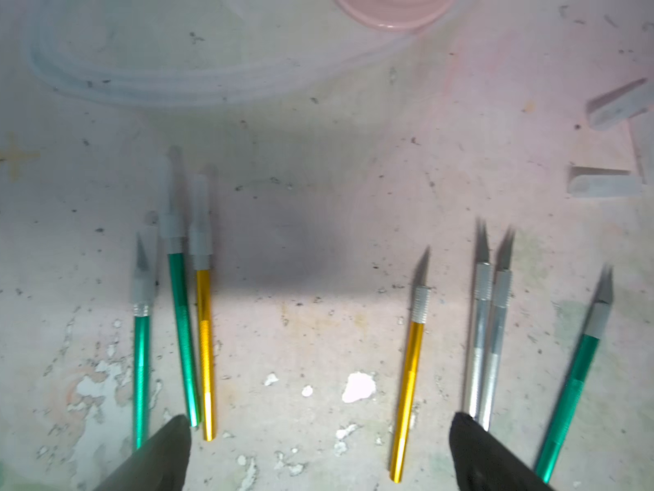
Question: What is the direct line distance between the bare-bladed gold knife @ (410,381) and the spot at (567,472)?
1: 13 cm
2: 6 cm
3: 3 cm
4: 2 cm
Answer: 1

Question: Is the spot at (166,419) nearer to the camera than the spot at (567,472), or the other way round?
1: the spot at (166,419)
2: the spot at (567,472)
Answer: 1

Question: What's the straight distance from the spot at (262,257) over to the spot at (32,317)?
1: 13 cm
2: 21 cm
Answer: 1

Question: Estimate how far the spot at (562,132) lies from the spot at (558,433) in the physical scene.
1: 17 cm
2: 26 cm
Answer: 1

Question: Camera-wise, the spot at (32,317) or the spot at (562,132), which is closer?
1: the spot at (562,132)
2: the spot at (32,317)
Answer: 2

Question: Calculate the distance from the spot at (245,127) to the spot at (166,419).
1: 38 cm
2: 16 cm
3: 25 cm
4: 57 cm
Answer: 2

